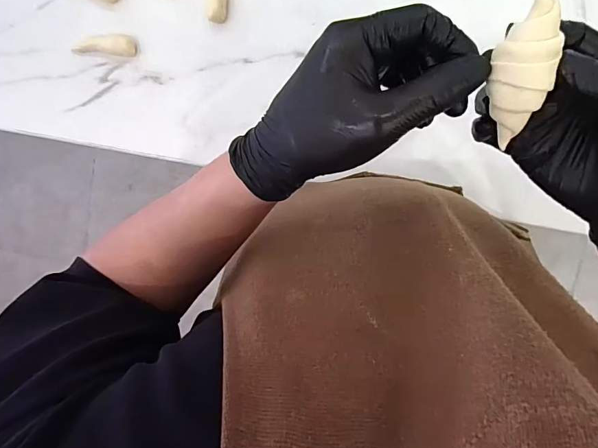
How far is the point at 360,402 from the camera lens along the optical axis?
17.3 cm

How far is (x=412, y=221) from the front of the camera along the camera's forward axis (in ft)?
0.989

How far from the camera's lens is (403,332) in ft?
0.672

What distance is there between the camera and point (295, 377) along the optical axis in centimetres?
17.8

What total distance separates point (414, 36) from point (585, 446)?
182 millimetres

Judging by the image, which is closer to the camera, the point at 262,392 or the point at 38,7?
the point at 262,392

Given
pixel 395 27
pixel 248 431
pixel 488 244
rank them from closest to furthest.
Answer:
1. pixel 248 431
2. pixel 395 27
3. pixel 488 244

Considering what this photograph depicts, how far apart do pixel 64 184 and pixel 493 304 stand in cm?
181.9

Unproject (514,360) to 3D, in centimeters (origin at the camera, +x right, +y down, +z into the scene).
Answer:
(8.3, 5.2, 15.7)

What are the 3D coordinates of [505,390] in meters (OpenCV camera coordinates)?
(0.074, 0.059, 0.146)

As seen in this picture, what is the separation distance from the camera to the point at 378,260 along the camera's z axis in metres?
0.259

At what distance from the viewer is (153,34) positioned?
20.57 inches

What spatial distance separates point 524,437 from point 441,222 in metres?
0.181

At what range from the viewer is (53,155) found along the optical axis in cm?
166.1

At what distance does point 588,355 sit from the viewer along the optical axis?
0.721 ft

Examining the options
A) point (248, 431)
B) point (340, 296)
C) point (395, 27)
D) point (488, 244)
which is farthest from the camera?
point (488, 244)

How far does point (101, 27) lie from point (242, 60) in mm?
202

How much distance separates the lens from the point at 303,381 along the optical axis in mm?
177

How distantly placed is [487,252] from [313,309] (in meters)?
0.152

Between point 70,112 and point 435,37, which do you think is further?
point 70,112

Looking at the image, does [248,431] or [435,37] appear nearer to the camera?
[248,431]

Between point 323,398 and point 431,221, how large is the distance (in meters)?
0.169

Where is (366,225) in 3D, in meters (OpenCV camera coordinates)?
(0.052, 0.000, 0.306)
